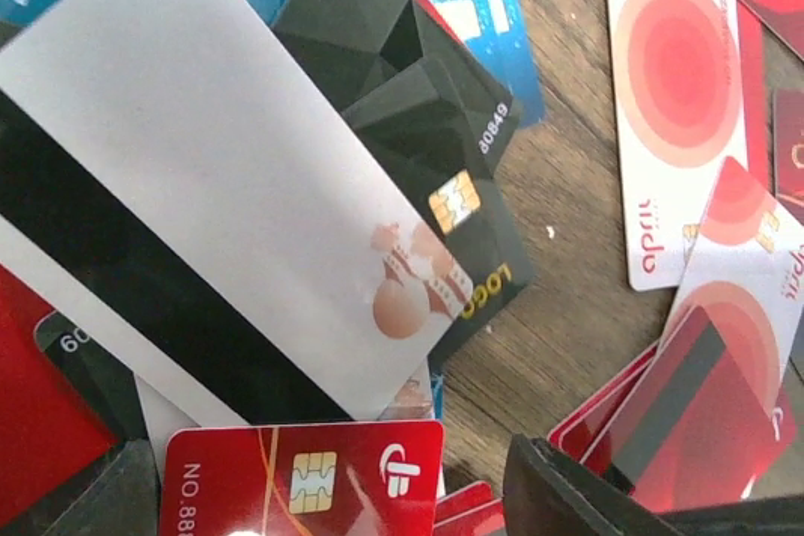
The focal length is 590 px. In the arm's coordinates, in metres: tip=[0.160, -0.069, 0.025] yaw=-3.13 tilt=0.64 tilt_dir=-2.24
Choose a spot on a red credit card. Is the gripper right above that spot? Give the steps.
Red credit card: at (289, 520)
Going straight down, the gripper lands at: (309, 461)
Offset right in the image ≈ -0.003 m
Offset up in the image ≈ -0.010 m
Image right, in the arm's axes = (cos(yaw), sin(yaw)) = (cos(-3.13), sin(-3.13)) = (-1.000, -0.012)
Image up, in the arm's axes = (-sin(yaw), cos(yaw)) = (0.012, -1.000)
Move = offset right × image right + offset up × image up = -0.003 × (-1.000, -0.012) + (-0.010) × (0.012, -1.000) = (0.003, 0.010) m
Target = tip + move = (0.160, -0.069) + (0.003, 0.010) = (0.163, -0.059) m
Distance to move = √(0.003² + 0.010²) = 0.010 m
Lined up (within 0.02 m)? 0.010 < 0.02, so yes
